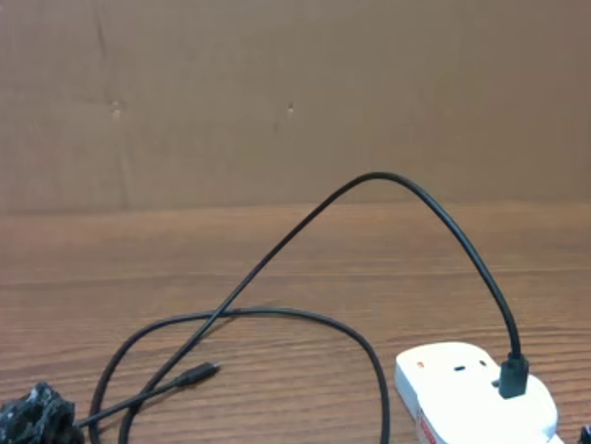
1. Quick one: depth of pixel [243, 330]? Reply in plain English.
In this image, the depth of pixel [243, 330] is roughly 424mm.
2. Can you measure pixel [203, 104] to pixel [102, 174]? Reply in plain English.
Straight-line distance, pixel [203, 104] to pixel [102, 174]: 145mm.
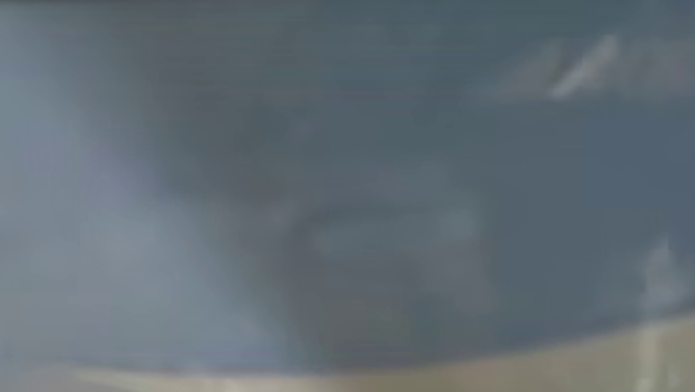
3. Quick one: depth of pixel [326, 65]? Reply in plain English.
In this image, the depth of pixel [326, 65] is roughly 44mm.
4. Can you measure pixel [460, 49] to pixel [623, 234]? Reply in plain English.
Straight-line distance, pixel [460, 49] to pixel [623, 234]: 16mm.
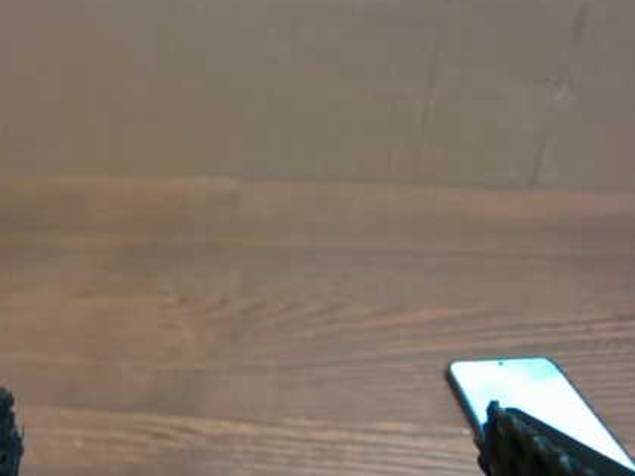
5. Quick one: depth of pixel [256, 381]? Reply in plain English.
In this image, the depth of pixel [256, 381] is roughly 328mm.
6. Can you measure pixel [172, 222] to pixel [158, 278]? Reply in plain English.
Straight-line distance, pixel [172, 222] to pixel [158, 278]: 104mm.
